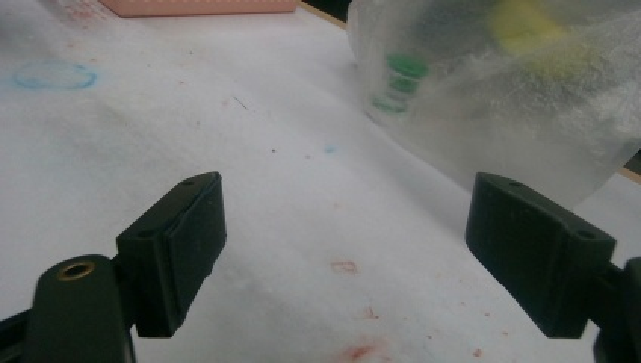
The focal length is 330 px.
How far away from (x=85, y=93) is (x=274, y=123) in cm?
13.7

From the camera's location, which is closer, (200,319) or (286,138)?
(200,319)

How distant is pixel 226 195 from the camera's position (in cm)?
19.5

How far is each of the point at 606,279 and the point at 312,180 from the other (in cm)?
17.1

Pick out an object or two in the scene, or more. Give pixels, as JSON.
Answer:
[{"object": "bag", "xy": [499, 83]}]

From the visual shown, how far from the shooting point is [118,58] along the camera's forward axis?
28.0 cm

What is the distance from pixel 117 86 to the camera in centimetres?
24.9

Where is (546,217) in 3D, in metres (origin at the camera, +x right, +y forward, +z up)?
(0.052, 0.074, -0.008)

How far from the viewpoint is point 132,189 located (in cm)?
18.1

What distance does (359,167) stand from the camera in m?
0.250

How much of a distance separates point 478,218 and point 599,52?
16.5 centimetres

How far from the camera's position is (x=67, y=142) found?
194 mm

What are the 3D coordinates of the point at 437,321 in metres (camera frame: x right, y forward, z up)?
(0.060, 0.167, -0.071)

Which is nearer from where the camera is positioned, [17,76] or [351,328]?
[351,328]

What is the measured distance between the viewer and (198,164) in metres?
0.208

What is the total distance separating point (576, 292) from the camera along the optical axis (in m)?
0.069

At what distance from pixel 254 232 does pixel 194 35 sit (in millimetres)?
273

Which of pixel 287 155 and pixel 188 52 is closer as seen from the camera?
pixel 287 155
